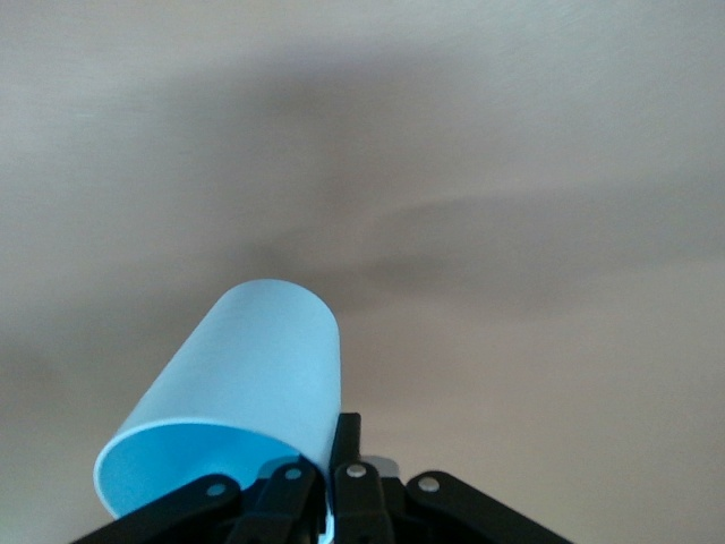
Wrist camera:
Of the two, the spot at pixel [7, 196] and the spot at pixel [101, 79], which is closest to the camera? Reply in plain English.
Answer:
Comparing how far the spot at pixel [7, 196] and the spot at pixel [101, 79] are from the camera, the nearer is the spot at pixel [101, 79].
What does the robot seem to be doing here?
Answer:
It seems to be gripping and moving a cup.
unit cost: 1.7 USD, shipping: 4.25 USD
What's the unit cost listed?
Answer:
The unit cost is 1.7 USD.
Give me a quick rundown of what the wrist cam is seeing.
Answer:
A light blue, cup-shaped object is tilted at the black gripper fingers, with its open end facing the lower left. Behind it is a plain grey-beige surface with soft, blurry shadows. Nothing else stands out in view.
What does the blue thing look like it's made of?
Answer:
Probably plastic
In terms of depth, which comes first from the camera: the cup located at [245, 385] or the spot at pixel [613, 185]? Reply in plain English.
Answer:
Between the cup located at [245, 385] and the spot at pixel [613, 185], the one more in the foreground is the cup located at [245, 385].
